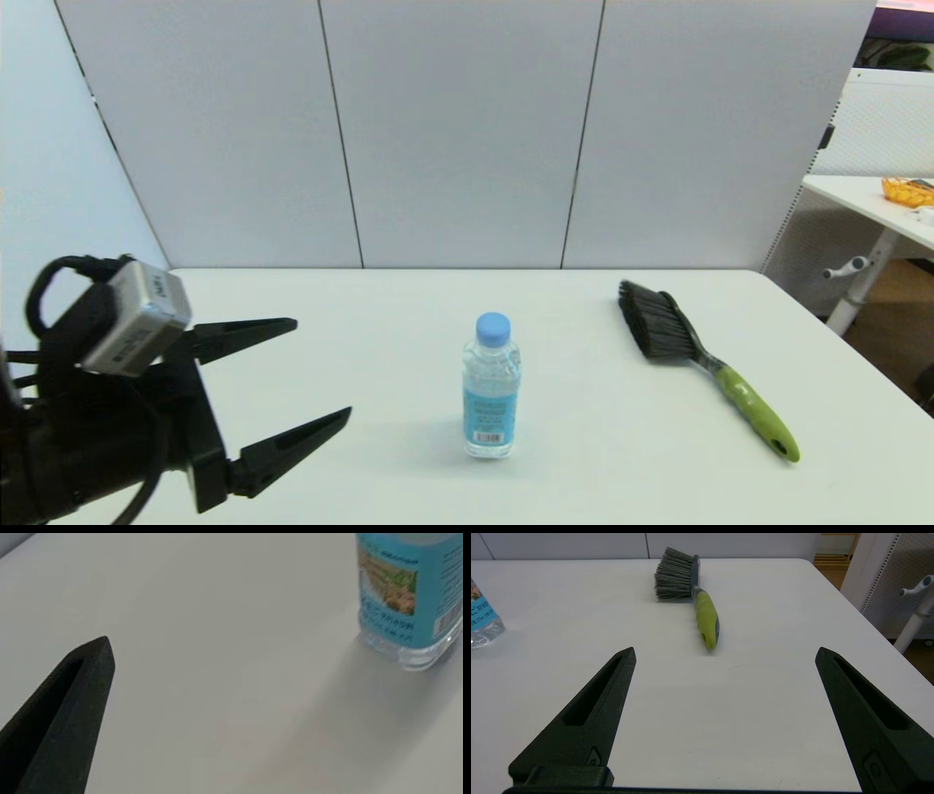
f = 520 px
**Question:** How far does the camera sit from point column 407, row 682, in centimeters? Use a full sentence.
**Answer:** Point column 407, row 682 lies at roughly 31.7 cm from the camera.

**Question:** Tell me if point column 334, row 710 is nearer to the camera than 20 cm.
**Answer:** no

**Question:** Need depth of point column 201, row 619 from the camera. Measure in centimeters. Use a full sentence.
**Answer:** Point column 201, row 619 is at a depth of 39.2 cm.

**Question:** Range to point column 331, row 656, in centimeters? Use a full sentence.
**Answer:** From where the picture was taken, point column 331, row 656 is about 34.3 cm away.

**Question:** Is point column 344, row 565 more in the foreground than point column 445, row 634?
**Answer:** no

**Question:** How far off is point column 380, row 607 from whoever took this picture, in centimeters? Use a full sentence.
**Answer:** Point column 380, row 607 has a depth from the camera of 29.3 cm.

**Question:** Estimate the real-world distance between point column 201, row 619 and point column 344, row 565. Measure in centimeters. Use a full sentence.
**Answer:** Point column 344, row 565 lies at a distance from point column 201, row 619 of about 11.6 cm.

